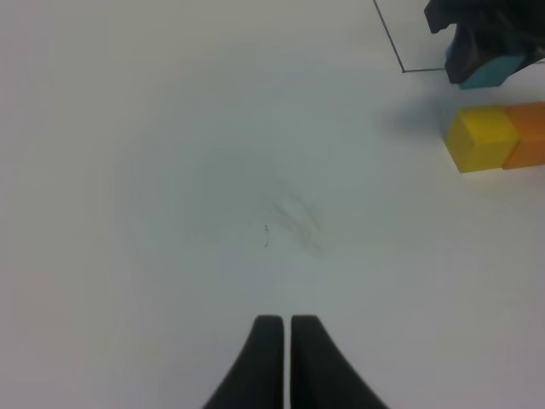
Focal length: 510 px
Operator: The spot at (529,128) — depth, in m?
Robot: 0.385 m
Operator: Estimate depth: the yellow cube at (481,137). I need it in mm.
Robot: 379 mm
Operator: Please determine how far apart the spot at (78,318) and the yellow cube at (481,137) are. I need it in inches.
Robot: 11.8 in
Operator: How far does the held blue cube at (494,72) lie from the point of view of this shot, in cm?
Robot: 34.8 cm
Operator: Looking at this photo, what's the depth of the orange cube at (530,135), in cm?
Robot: 38.0 cm
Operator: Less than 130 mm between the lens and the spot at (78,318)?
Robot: No
